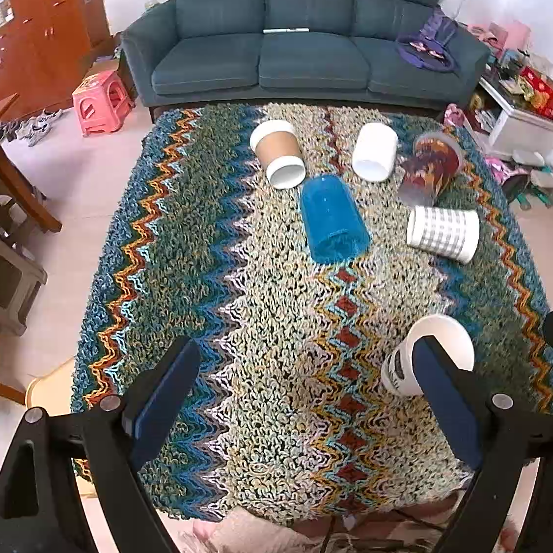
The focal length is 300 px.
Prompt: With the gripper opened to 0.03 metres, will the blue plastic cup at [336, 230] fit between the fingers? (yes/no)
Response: no

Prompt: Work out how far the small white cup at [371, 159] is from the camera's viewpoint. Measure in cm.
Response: 39.7 centimetres

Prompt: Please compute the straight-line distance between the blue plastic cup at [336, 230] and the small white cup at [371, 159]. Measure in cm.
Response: 14.8 centimetres

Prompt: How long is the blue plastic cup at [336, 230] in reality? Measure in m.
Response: 0.105 metres

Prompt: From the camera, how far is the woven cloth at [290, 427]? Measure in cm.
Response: 26.1 centimetres

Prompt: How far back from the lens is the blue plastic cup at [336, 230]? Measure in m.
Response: 0.314 metres

